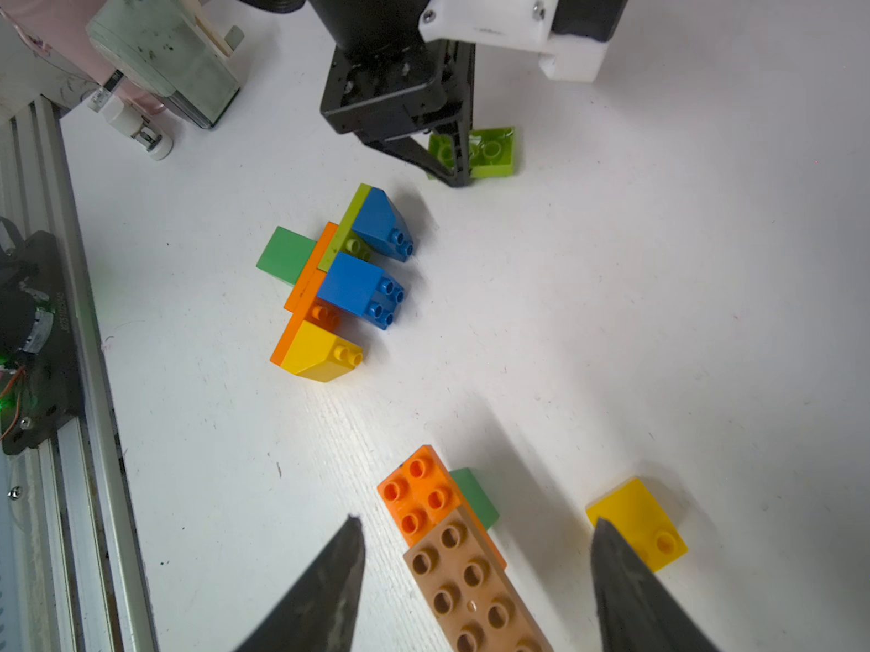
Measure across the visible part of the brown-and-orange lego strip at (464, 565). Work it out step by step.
Real size: about 3.7 cm
Edges: (420, 590), (497, 548)
Apparent size = sqrt((497 - 420)^2 + (590 - 548)^2) = 88 px
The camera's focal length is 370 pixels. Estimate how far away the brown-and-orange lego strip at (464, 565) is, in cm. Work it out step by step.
Distance = focal length * real size / apparent size = 370 * 3.7 / 88 = 15.6 cm
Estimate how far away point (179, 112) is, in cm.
34.9
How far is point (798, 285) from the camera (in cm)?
20.7
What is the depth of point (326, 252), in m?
0.250
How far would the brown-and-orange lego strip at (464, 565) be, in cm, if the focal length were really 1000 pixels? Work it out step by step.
Distance = focal length * real size / apparent size = 1000 * 3.7 / 88 = 42.0 cm
